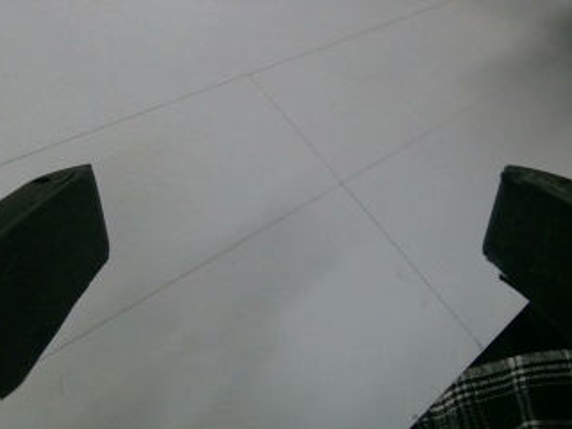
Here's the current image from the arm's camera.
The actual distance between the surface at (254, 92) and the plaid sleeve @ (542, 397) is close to 0.217 m.
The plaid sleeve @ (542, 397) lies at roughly 0.183 m from the camera.
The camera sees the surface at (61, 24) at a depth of 0.229 m.
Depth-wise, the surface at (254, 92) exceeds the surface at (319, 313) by 0.057 m.
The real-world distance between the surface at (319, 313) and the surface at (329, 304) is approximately 0.007 m.
